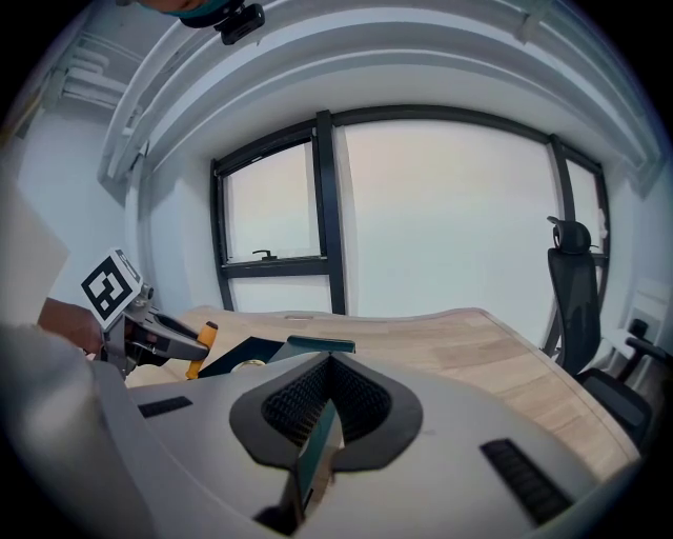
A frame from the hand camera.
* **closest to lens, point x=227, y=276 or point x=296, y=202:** Point x=296, y=202
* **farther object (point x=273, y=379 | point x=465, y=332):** Point x=465, y=332
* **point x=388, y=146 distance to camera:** 28 inches
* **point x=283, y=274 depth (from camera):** 36 inches
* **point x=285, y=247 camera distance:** 37 inches
